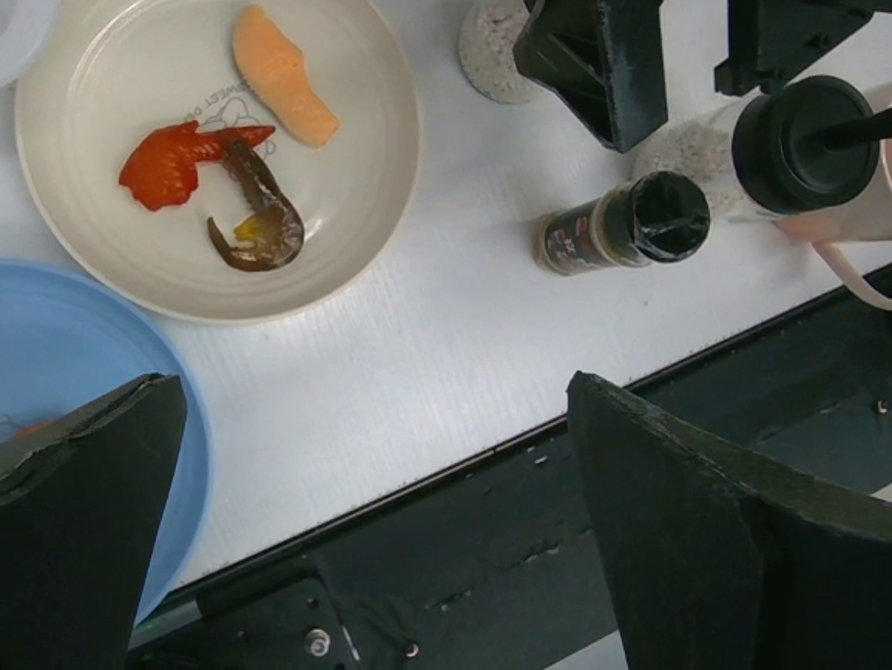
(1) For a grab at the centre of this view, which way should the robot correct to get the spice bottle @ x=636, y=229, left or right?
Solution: right
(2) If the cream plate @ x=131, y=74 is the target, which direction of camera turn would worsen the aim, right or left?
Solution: right
